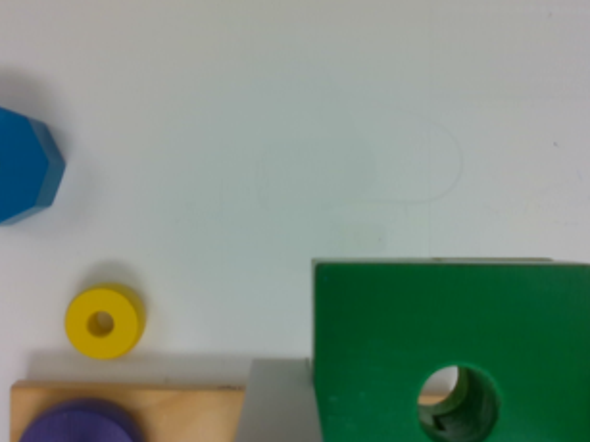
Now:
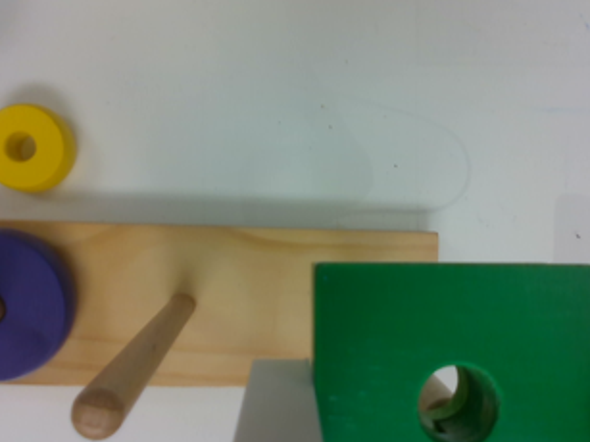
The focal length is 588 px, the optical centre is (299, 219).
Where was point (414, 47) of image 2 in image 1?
[438, 223]
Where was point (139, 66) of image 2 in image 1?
[198, 243]
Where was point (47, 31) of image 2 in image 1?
[119, 215]
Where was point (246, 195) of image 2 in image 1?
[292, 353]
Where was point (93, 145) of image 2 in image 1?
[159, 312]
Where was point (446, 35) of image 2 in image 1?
[467, 212]
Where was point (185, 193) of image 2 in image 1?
[238, 352]
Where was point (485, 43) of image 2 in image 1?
[501, 219]
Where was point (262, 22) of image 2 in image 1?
[305, 203]
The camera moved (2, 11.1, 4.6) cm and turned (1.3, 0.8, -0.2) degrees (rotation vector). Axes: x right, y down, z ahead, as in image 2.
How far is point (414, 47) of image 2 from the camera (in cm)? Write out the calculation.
Same point in image 1: (438, 223)
Lens distortion: small
Without the rotation = (438, 223) rotated by (-1.3, -0.8, 0.2) degrees = (429, 237)
Disparity in y = 237 - 47 = 190 px
Pixels from centre = 237 - 219 = 18 px
Depth = (focal length * move down - pixels from centre * move ahead) / disparity = (588 * 11.1 - 18 * 4.6) / 190 = (6526.8 - 82.8) / 190 = 6444 / 190 = 33.9 cm
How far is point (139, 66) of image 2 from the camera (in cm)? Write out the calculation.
Same point in image 1: (198, 243)
Lens distortion: small
Without the rotation = (198, 243) rotated by (-1.3, -0.8, 0.2) degrees = (189, 256)
Disparity in y = 256 - 66 = 190 px
Pixels from centre = 256 - 219 = 37 px
Depth = (focal length * move down - pixels from centre * move ahead) / disparity = (588 * 11.1 - 37 * 4.6) / 190 = (6526.8 - 170.2) / 190 = 6356.6 / 190 = 33.5 cm
